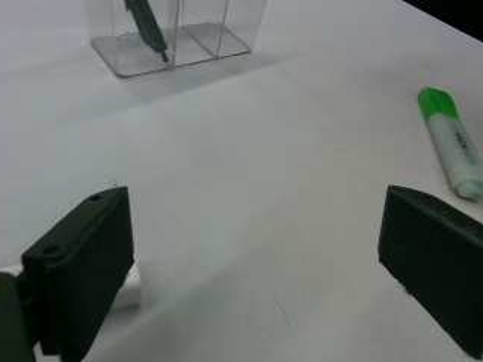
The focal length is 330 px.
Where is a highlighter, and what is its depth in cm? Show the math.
Position in the image: (456, 148)
Opposite edges: (438, 153), (469, 137)
Apparent size = sqrt((469 - 438)**2 + (153 - 137)**2) = 35 px
Actual size ~ 2.7 cm
Depth = focal length * actual size / apparent size = 330 * 2.7 / 35 = 25.5 cm
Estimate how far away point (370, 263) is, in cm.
17.4
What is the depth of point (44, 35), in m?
0.25
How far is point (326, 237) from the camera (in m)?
0.18
